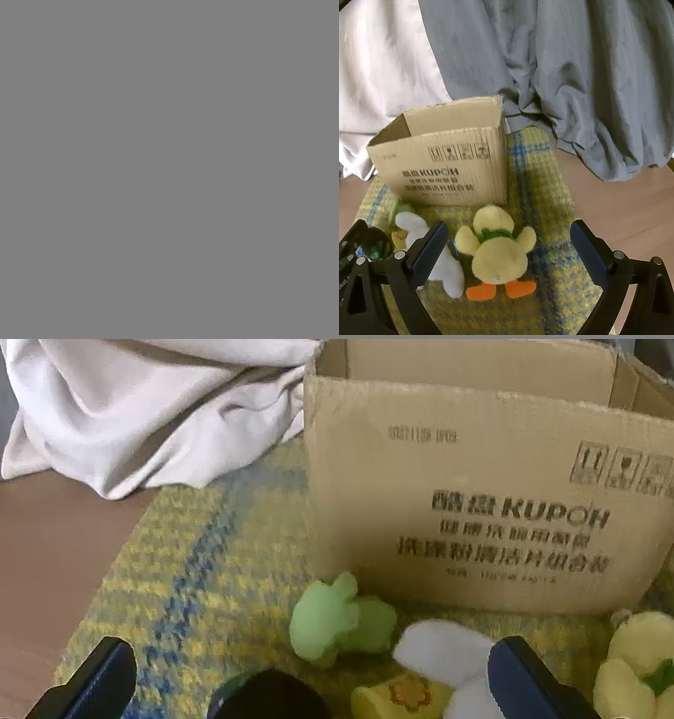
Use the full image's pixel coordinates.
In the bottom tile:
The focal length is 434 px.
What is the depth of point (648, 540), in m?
0.198
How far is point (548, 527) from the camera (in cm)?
21.0
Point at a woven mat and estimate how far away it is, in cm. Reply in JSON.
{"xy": [191, 573], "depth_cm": 31.3}
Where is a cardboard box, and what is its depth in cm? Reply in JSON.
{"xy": [498, 489], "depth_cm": 20.4}
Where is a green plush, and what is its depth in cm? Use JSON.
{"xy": [337, 627], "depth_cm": 23.1}
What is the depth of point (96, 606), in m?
0.292
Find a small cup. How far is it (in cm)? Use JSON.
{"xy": [398, 707], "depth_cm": 18.7}
